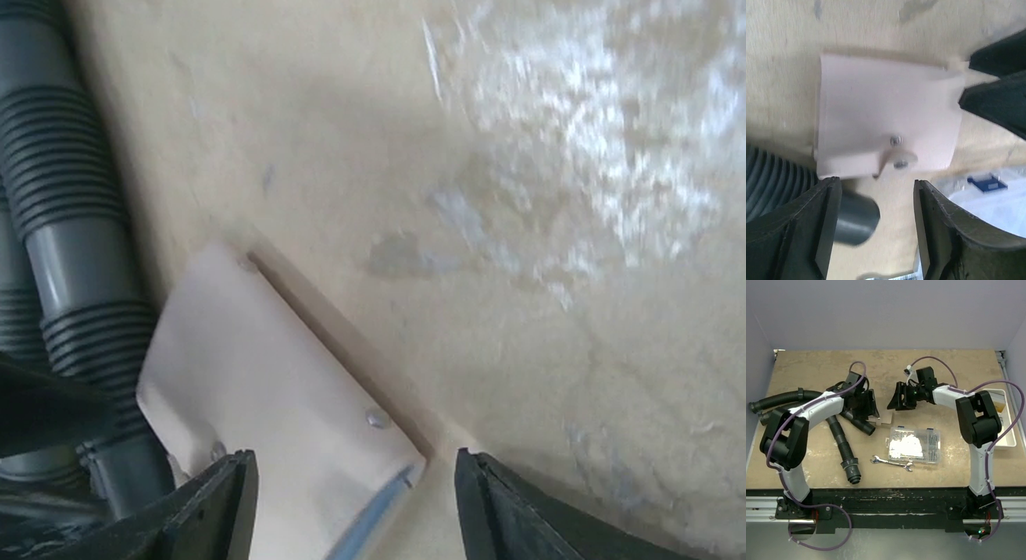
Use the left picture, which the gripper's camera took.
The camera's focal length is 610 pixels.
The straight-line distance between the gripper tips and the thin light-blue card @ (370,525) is 3.3 cm.
